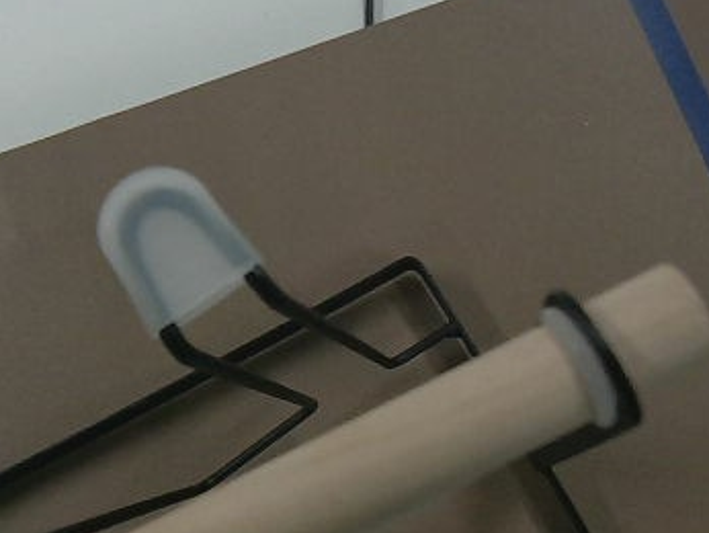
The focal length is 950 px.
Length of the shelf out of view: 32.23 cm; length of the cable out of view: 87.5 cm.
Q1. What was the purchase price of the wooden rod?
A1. The price of the wooden rod cannot be determined from the photo.

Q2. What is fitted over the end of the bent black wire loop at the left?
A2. A translucent, pale rounded cap is fitted over the end of the wire loop.

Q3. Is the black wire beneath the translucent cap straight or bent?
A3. The black wire is bent at several angles.

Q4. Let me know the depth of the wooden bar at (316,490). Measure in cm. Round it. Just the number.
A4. 12

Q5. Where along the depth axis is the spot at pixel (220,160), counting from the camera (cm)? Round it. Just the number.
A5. 33

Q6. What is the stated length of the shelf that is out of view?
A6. 32.23 cm

